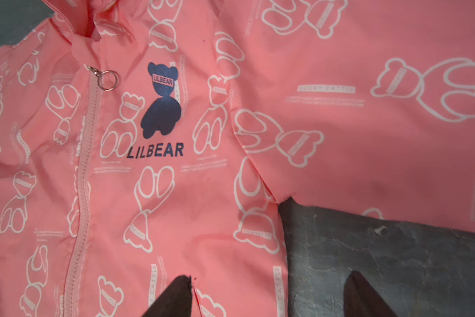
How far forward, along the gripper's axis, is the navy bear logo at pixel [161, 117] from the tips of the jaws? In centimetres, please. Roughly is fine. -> ~15 cm.
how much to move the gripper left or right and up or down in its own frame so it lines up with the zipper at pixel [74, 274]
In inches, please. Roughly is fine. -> Left 7 in; down 4 in.
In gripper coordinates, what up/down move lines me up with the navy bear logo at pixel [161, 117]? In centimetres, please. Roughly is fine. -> Up 2 cm.
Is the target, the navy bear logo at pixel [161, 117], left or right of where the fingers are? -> Left.
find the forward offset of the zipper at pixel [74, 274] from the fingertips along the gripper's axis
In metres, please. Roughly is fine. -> ~0.09 m.
